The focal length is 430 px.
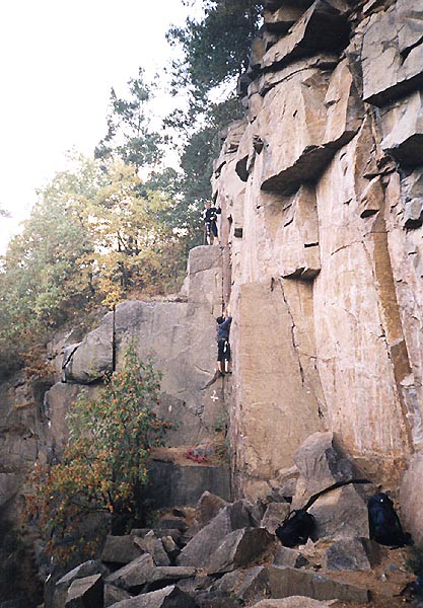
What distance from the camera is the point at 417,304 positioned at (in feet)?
25.5

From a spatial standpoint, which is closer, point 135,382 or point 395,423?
point 395,423

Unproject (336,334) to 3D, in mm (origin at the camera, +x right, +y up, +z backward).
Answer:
(2894, -718, -9930)

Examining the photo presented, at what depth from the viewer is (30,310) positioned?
67.9 ft

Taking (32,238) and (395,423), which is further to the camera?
(32,238)

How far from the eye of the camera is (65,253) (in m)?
21.3

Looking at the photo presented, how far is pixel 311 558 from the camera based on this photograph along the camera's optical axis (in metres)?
6.62

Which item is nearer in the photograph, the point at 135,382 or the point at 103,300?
the point at 135,382

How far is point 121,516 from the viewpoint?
36.6 ft

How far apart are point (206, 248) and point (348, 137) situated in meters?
8.80

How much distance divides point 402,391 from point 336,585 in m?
3.77

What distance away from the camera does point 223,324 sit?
1478cm

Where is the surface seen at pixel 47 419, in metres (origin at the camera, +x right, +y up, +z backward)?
(-6.71, -4.70, -17.47)

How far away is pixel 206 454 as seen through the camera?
13352 millimetres

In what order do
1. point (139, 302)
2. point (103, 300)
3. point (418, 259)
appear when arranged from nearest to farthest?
1. point (418, 259)
2. point (139, 302)
3. point (103, 300)

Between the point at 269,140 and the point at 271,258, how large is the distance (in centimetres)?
327

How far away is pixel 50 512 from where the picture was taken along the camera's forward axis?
11727 mm

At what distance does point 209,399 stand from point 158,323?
3460mm

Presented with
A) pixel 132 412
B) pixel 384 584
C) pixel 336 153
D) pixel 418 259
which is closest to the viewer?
pixel 384 584

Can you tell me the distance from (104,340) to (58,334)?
4974 mm

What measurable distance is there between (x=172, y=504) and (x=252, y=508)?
12.6 ft

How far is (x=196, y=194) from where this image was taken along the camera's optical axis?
2242cm

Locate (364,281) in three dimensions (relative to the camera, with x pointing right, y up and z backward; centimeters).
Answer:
(324, 48, -905)
